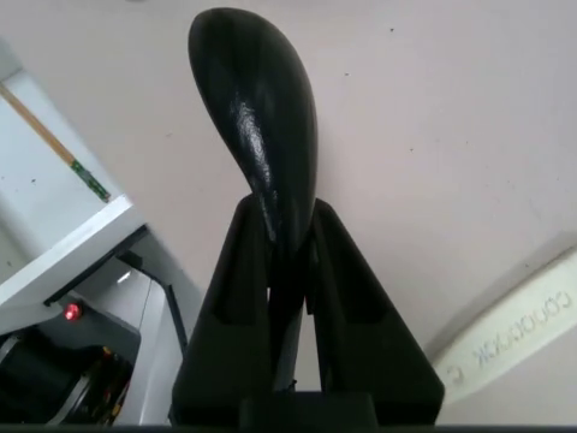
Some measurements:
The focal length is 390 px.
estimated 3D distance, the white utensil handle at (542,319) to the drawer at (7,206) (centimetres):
62.9
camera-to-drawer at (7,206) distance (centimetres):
53.1
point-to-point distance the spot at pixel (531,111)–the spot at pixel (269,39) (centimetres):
16.5
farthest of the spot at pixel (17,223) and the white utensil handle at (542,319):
spot at pixel (17,223)
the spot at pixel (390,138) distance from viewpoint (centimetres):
18.9
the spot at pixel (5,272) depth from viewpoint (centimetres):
44.5
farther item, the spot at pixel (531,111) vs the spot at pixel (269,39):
spot at pixel (531,111)
